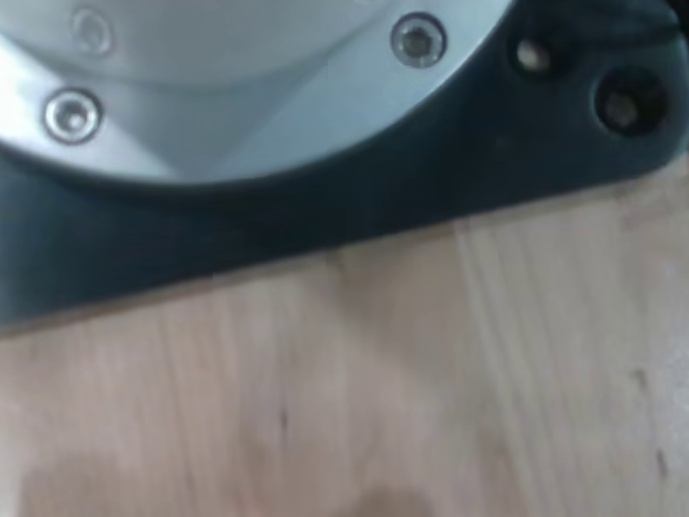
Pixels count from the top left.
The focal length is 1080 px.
please estimate depth for the spot at 98,342
Tell me briefly.
The depth of the spot at 98,342 is 177mm.

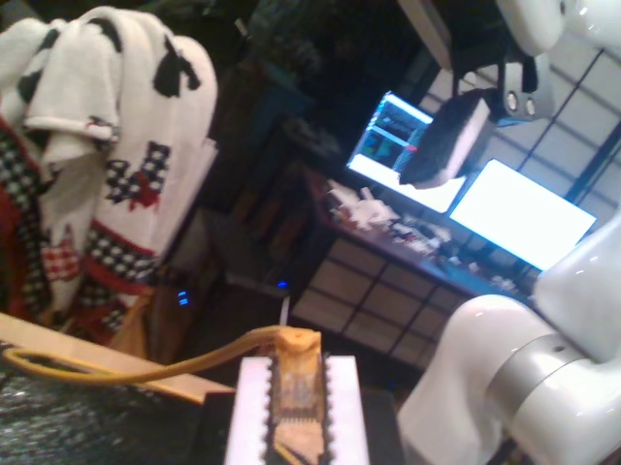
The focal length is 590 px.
please estimate depth for the spot at 429,208
Tell me briefly.
The depth of the spot at 429,208 is 2217mm.

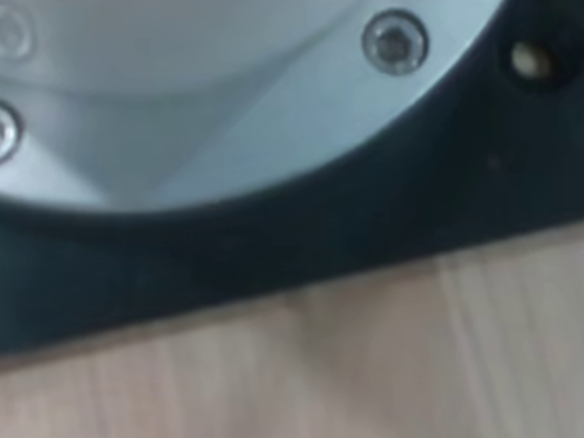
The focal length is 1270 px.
please estimate depth for the spot at 86,271
Tell me briefly.
The depth of the spot at 86,271 is 177mm.

